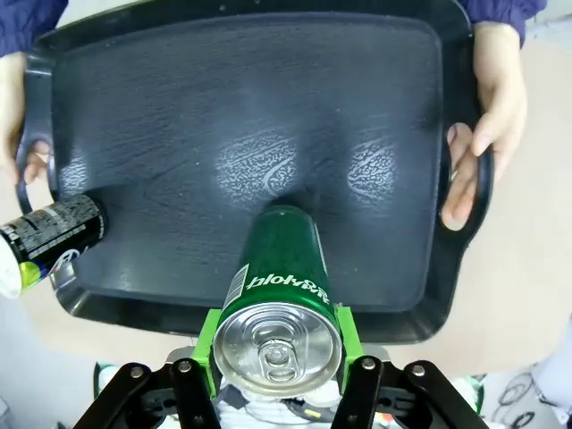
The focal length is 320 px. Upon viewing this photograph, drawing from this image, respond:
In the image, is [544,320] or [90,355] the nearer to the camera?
[544,320]

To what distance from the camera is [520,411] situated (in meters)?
1.67

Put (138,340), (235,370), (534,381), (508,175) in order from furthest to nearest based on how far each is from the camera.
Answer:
(534,381) > (138,340) > (508,175) > (235,370)

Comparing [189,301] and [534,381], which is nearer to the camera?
[189,301]

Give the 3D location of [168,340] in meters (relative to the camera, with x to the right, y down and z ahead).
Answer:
(-0.213, 0.213, 0.534)

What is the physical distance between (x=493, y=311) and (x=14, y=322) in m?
2.88

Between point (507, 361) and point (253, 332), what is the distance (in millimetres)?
636

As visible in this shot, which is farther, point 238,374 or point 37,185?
point 37,185

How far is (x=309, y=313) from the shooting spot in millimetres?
109

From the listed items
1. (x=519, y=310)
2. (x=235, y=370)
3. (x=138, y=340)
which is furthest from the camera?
(x=138, y=340)

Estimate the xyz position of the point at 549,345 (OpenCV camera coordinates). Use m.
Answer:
(0.546, 0.255, 0.482)

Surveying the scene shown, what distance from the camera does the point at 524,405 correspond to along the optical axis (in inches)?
64.92

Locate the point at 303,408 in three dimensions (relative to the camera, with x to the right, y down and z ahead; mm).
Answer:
(40, 450, 698)

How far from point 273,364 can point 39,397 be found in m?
3.46

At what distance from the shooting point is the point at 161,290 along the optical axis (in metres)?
0.33

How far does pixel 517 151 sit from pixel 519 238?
5.40 inches

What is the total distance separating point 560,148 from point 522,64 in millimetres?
146

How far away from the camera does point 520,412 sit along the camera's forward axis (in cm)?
167.0

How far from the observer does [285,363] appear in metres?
0.11

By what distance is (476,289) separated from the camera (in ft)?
1.49

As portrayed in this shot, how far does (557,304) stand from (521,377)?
1.77 meters

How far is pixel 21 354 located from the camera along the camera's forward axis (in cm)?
191.9

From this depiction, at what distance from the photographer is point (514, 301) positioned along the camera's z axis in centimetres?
45.5
